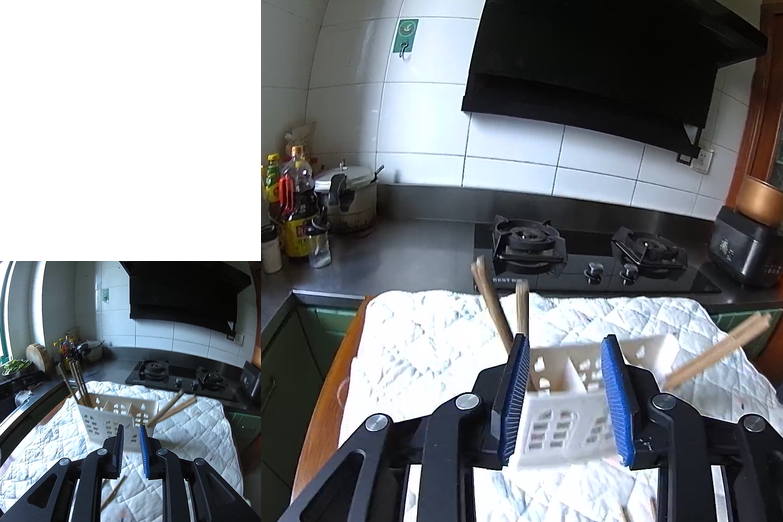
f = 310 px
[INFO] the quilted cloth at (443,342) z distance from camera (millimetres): 469
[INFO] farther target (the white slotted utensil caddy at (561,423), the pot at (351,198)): pot
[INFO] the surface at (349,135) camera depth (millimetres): 890
